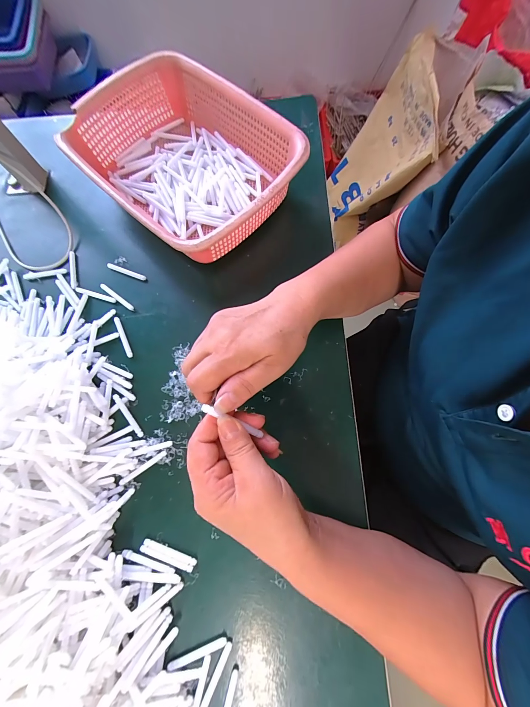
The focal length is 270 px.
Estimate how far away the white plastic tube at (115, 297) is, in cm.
36.6
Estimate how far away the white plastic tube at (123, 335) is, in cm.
34.9
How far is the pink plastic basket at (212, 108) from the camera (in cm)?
37.2
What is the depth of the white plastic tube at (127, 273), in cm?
37.6
